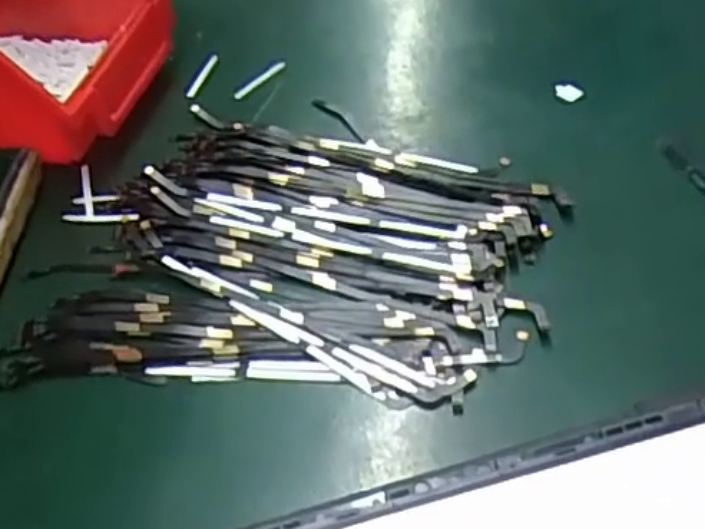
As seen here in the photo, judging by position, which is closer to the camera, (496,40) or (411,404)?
(411,404)

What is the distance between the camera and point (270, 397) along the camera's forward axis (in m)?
0.288

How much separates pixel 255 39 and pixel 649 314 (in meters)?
0.230

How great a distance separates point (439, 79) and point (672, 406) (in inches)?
7.49

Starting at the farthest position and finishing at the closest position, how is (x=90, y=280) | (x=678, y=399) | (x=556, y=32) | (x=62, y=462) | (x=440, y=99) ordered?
(x=556, y=32), (x=440, y=99), (x=90, y=280), (x=62, y=462), (x=678, y=399)

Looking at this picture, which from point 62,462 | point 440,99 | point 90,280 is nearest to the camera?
point 62,462

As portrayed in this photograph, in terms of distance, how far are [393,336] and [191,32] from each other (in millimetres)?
212

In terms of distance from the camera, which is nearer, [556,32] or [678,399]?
[678,399]

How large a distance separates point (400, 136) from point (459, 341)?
10.8 cm

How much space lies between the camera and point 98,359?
0.302 metres

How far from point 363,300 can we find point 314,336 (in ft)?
0.077

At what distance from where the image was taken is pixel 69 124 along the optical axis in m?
0.334

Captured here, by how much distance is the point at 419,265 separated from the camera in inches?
12.44

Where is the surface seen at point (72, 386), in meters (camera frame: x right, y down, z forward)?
(-0.097, 0.043, 0.295)

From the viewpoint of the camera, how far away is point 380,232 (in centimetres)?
32.8

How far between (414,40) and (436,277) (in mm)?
148

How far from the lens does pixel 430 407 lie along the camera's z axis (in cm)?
28.2

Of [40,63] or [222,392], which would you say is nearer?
[222,392]

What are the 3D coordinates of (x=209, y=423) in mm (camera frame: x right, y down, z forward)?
(-47, 53, 284)

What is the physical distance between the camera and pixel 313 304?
1.019ft

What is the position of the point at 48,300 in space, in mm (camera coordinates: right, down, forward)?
(-115, 14, 319)

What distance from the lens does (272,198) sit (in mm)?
342

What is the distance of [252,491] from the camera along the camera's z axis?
0.265 meters
